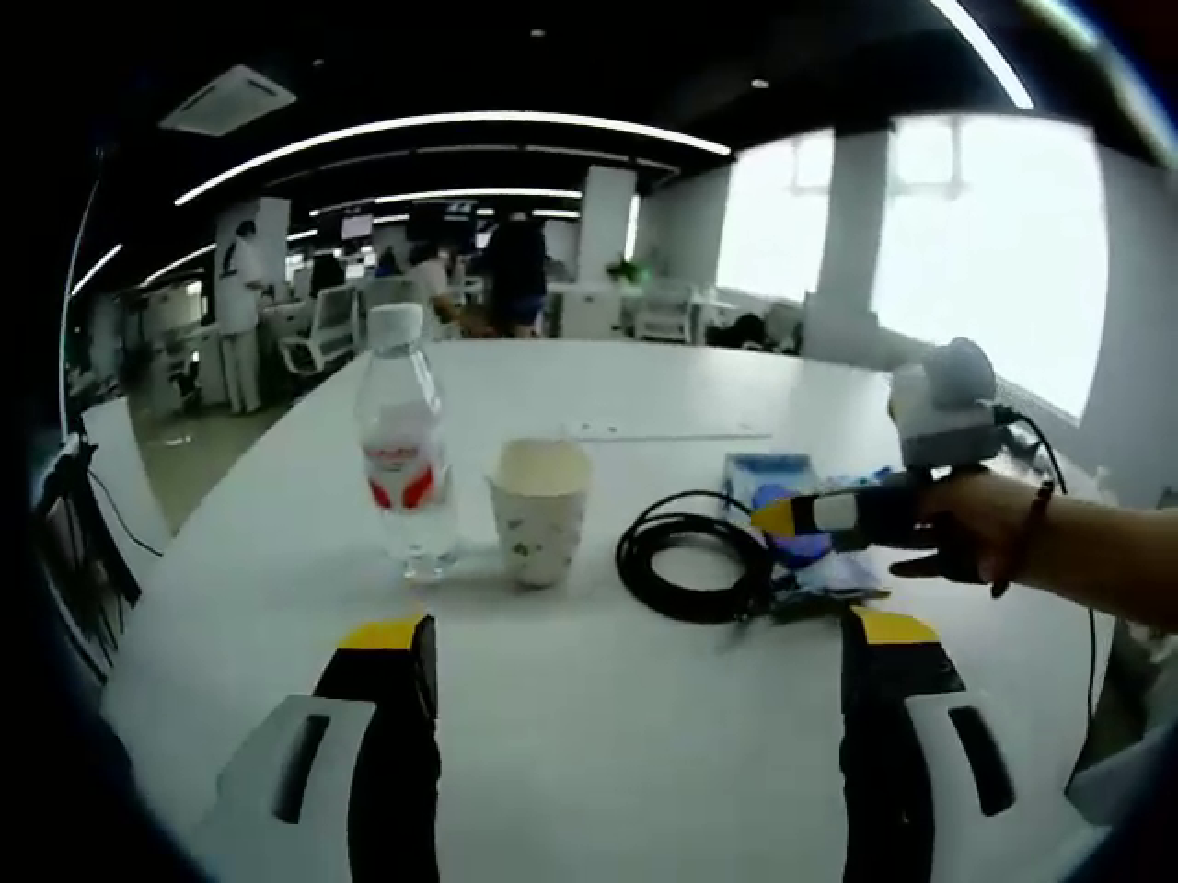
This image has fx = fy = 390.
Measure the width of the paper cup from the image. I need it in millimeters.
53
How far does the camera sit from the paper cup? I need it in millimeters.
258
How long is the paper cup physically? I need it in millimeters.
97
